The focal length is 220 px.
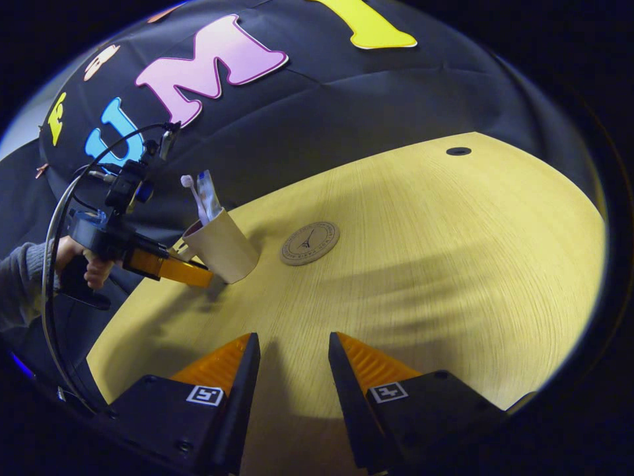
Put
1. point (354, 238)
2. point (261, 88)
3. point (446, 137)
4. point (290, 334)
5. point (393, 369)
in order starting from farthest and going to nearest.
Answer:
point (446, 137) → point (261, 88) → point (354, 238) → point (290, 334) → point (393, 369)

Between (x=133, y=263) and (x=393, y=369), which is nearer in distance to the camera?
(x=393, y=369)

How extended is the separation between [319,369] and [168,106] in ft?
2.220

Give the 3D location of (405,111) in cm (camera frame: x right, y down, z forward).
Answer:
(22.4, -34.1, 39.3)

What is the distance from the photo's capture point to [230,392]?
6.9 cm

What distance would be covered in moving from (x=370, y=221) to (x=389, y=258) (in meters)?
0.084

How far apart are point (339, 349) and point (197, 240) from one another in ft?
0.785

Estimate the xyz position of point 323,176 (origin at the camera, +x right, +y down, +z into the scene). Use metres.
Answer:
(0.019, -0.175, 0.520)

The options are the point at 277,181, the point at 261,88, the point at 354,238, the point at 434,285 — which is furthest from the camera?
the point at 277,181

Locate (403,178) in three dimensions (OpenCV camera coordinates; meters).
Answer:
(0.153, -0.117, 0.336)

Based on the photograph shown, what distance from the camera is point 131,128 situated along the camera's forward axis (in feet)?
1.199

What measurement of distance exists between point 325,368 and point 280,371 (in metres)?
0.042

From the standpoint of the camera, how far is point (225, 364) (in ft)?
0.312

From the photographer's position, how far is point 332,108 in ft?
1.323

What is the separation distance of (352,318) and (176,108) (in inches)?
24.93

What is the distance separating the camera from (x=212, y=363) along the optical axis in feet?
0.306

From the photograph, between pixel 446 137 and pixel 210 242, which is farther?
pixel 446 137

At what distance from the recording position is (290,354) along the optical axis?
0.527ft

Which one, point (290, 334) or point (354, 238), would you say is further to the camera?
point (354, 238)

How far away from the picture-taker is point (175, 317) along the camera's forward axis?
0.951ft

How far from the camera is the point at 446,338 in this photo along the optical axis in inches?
4.55

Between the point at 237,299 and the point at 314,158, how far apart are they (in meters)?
0.426

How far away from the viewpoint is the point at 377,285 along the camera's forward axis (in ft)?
0.619
